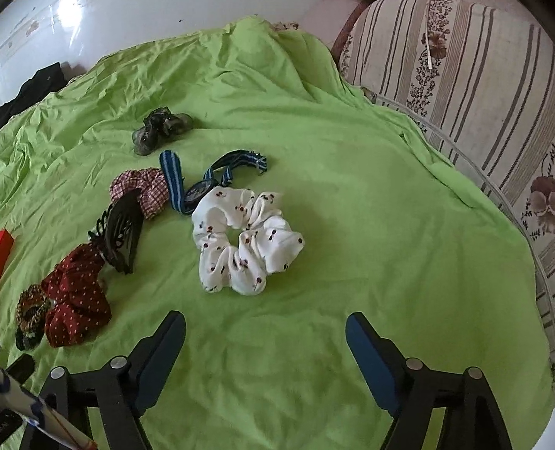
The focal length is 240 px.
> What's the depth to point <292, 209> in centimeters?
Approximately 22.7 cm.
> How far away does the checked scrunchie at <142, 190> sit from the point where this was shot in centimeters?
That's 23.1 cm.
> Which is further off, the white flowered scrunchie at <246, 242> or point <358, 260>?
Probably point <358, 260>.
> Find the depth of point <352, 368>. Answer in centimeters.
Roughly 12.8 cm.
> From the white flowered scrunchie at <246, 242>, how far is point <292, 209> in centimeters?
roughly 8.2 cm
